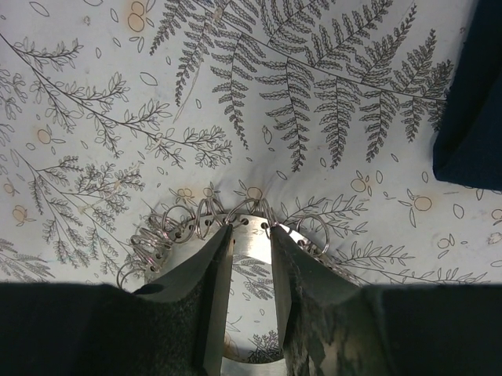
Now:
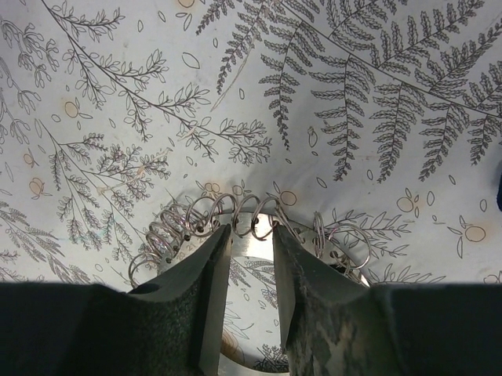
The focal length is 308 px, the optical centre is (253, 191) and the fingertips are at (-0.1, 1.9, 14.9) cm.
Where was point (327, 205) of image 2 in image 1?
[290, 195]
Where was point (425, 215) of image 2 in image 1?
[377, 192]
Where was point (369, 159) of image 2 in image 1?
[320, 148]
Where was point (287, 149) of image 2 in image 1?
[246, 148]
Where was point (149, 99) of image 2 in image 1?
[115, 118]
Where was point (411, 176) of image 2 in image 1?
[359, 159]
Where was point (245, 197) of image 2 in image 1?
[215, 197]
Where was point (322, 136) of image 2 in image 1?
[276, 133]
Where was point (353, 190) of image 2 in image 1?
[311, 178]
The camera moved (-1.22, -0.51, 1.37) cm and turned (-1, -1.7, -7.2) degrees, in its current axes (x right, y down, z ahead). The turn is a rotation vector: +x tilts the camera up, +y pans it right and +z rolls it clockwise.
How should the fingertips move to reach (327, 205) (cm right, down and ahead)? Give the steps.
In image 1: (290, 195)
Lens distortion: small
Without the rotation = (290, 195) rotated by (1, 1.7, 7.2) degrees = (299, 195)
Parallax in x = 299 − 327 = -28 px
Pixels from centre = 299 − 253 = 46 px
Depth = (focal length × move right − pixels from centre × move ahead) ÷ parallax = (308 × (-1.22) − 46 × 1.37) ÷ (-28) = (-375.76 − 63.02) ÷ (-28) = -438.78 ÷ (-28) = 15.7 cm
Right of the camera = (x − centre x) × depth ÷ focal length = (327 − 253) × 15.7 ÷ 308 = 3.8 cm
Down from the camera = (y − centre y) × depth ÷ focal length = (205 − 191) × 15.7 ÷ 308 = 0.7 cm
Offset = (right, down, depth) − fingertips = (3.8, 0.7, 15.7) − (-0.1, 1.9, 14.9) = (3.9, -1.2, 0.8) cm
Would closing now pinch that exact spot? maybe
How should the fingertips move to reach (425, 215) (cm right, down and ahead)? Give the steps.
In image 1: (377, 192)
Lens distortion: small
Without the rotation = (377, 192) rotated by (1, 1.7, 7.2) degrees = (387, 203)
Parallax in x = 387 − 425 = -38 px
Pixels from centre = 387 − 253 = 134 px
Depth = (focal length × move right − pixels from centre × move ahead) ÷ parallax = (308 × (-1.22) − 134 × 1.37) ÷ (-38) = (-375.76 − 183.58) ÷ (-38) = -559.34 ÷ (-38) = 14.7 cm
Right of the camera = (x − centre x) × depth ÷ focal length = (425 − 253) × 14.7 ÷ 308 = 8.2 cm
Down from the camera = (y − centre y) × depth ÷ focal length = (215 − 191) × 14.7 ÷ 308 = 1.1 cm
Offset = (right, down, depth) − fingertips = (8.2, 1.1, 14.7) − (-0.1, 1.9, 14.9) = (8.3, -0.8, -0.2) cm
Would closing now pinch that exact spot? no
